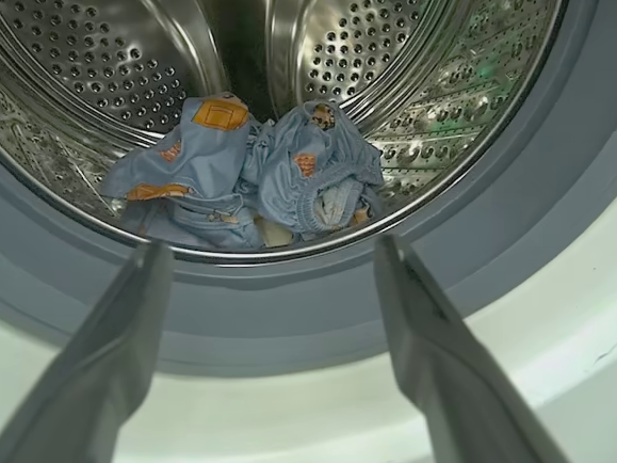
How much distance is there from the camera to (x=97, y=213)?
0.285 metres

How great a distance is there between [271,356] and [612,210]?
0.575ft

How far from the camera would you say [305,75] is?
0.503 m

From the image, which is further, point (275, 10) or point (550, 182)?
point (275, 10)

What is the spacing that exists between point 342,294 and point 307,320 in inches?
0.94

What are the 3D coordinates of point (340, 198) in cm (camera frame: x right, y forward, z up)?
(2.2, 36.6, 2.3)

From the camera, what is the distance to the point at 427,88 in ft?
1.655

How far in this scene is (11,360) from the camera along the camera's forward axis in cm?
22.2

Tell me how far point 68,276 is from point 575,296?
0.816 feet

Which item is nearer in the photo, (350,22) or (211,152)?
(211,152)

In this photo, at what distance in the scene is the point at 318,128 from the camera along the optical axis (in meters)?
0.378

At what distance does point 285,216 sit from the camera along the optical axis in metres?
0.355

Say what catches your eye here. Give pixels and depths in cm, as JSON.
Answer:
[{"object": "clothes", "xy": [245, 175], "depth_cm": 36.3}, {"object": "grey gasket", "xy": [597, 143], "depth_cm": 22.2}, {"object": "drum", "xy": [278, 255], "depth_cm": 31.6}]

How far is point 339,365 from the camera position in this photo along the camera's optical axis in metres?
0.280

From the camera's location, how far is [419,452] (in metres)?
0.313

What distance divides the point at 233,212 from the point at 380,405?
5.79 inches

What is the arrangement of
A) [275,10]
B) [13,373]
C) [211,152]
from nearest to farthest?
[13,373]
[211,152]
[275,10]

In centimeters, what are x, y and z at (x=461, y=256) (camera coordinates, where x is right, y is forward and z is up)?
(7.6, 26.5, -1.2)
